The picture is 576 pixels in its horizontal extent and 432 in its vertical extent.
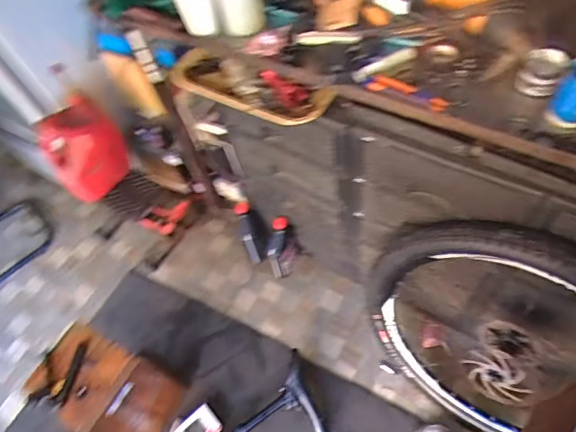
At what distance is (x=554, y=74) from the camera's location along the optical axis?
2.152 feet

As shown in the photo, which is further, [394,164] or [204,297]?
[204,297]

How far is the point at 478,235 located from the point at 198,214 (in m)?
1.106

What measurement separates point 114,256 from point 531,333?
1322 mm

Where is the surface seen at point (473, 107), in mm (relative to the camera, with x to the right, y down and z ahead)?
(290, -170, 696)

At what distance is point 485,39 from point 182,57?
2.084ft

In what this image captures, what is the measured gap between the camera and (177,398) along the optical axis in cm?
130.4

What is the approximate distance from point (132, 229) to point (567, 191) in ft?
4.380

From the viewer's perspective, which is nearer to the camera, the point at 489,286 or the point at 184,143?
the point at 489,286

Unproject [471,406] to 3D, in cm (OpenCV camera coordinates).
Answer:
(50.3, 52.1, 121.5)

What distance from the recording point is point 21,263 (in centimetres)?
162.6

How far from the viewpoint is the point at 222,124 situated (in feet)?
4.194

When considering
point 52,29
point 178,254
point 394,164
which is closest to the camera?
point 394,164

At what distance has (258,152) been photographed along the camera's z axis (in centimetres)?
112.6

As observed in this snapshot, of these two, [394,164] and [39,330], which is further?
[39,330]

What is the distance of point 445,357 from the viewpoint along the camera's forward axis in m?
1.368

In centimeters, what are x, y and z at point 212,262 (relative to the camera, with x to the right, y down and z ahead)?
(-27.6, 17.1, 163.1)

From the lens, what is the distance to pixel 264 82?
2.903 ft

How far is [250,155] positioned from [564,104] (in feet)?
2.329

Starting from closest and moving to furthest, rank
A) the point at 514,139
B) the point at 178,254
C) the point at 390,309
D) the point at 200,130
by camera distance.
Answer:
the point at 514,139 < the point at 390,309 < the point at 200,130 < the point at 178,254

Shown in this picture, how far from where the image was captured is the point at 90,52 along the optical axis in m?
1.068

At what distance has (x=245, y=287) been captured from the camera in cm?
153.5

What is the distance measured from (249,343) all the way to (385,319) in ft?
1.554
